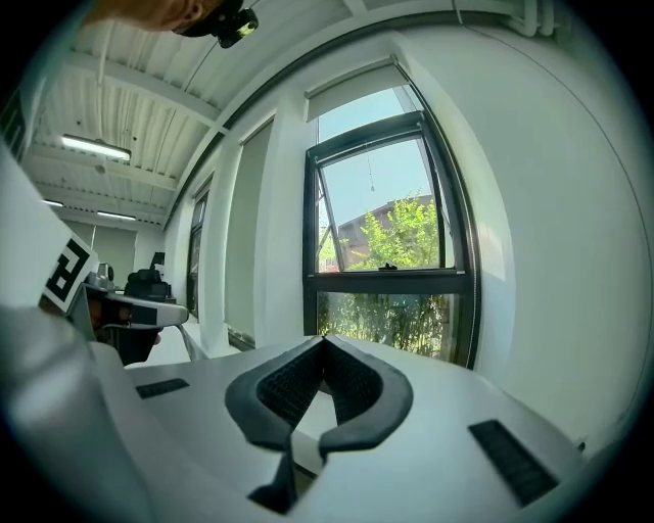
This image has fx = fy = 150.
When pixel (205, 263) and pixel (278, 241) are compared by distance to the camera, the closer is pixel (278, 241).
Seen from the camera, pixel (302, 250) lies at a depth of 0.82 m.
Comparing pixel (238, 231) with pixel (245, 140), the nearer to the camera is pixel (238, 231).
In this image, the depth of pixel (228, 270) is roughly 1.17 m.
Straight-line distance, pixel (205, 263) to pixel (302, 250): 0.92 m.
The camera sees pixel (208, 350) at a depth of 1.03 m.
